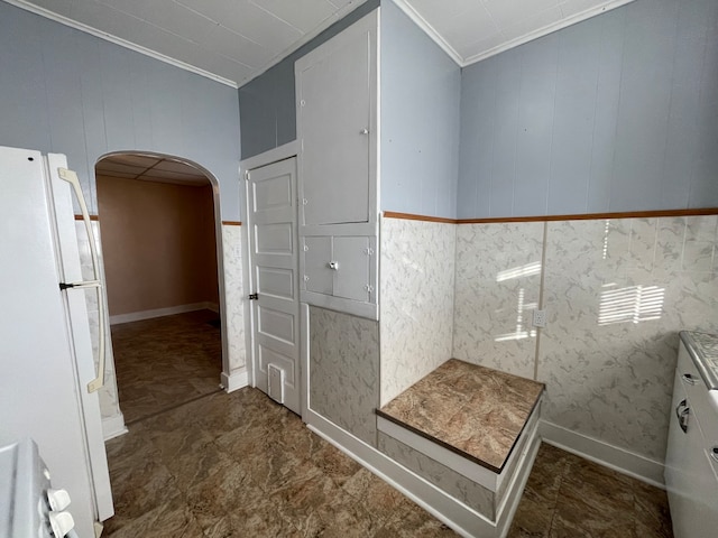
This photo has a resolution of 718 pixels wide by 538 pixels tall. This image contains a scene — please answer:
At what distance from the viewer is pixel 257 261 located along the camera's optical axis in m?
2.58

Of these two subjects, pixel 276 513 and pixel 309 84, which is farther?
pixel 309 84

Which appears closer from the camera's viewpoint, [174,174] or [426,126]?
[426,126]

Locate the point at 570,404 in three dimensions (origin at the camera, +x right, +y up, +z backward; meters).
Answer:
(1.38, -0.88, -1.90)

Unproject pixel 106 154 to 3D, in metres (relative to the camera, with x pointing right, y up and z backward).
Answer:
(-1.76, 0.80, -2.03)

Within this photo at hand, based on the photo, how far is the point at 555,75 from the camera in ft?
6.03

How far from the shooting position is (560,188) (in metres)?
1.86

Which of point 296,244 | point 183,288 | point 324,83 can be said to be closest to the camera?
point 324,83

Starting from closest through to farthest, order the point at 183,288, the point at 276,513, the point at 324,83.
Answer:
1. the point at 276,513
2. the point at 324,83
3. the point at 183,288

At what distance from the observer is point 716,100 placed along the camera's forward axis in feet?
4.72

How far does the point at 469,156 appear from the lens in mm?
2227

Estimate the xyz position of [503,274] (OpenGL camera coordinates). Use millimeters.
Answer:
(1042, -36, -2102)

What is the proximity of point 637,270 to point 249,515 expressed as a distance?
252 cm

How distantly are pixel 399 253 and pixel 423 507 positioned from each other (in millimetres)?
1396

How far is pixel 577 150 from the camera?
179 cm

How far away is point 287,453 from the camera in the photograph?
6.39 feet

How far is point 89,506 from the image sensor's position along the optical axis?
1251 millimetres

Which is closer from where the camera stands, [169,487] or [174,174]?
[169,487]

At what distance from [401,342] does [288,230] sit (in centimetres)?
118

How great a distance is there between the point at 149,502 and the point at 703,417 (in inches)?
100

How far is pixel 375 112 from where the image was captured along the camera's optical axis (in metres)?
1.59

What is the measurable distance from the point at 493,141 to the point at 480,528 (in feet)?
7.56

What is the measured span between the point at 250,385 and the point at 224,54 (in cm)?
278
